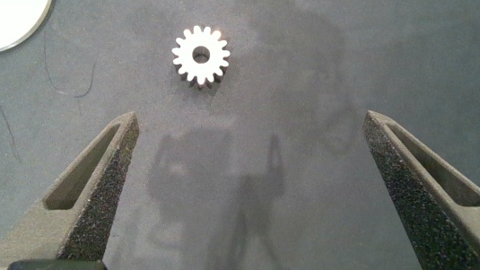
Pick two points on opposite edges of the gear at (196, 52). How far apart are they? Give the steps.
True size ≈ 4.8 cm
Edge pixels: (176, 42), (225, 67)
Size in the image = sqrt((225 - 176)^2 + (67 - 42)^2) = 55 px
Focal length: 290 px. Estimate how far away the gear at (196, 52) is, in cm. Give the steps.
Depth = focal length * true size / size in the image = 290 * 4.8 / 55 = 25.3 cm
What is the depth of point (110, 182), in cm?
9.6
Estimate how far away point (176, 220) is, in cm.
28.3
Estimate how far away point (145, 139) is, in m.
0.28
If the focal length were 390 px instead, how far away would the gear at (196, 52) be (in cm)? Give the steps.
Depth = focal length * true size / size in the image = 390 * 4.8 / 55 = 34.0 cm
